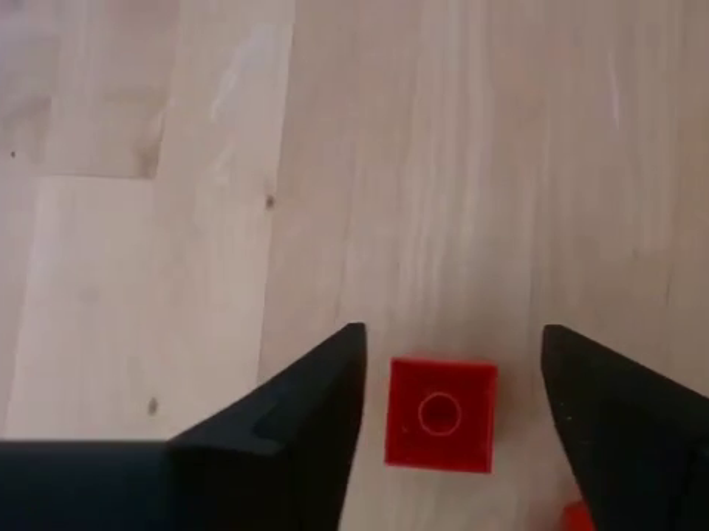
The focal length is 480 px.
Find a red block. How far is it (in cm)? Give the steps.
Location: (440, 410)
Opposite edges: (437, 468), (444, 362)
Size in pixels = sqrt((444 - 437)^2 + (468 - 362)^2) = 106 px
Real size ≈ 3.1 cm
Distance = focal length * real size / size in pixels = 480 * 3.1 / 106 = 14.0 cm
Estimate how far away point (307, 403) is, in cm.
6.9
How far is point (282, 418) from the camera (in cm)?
6.4
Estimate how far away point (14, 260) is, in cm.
17.5
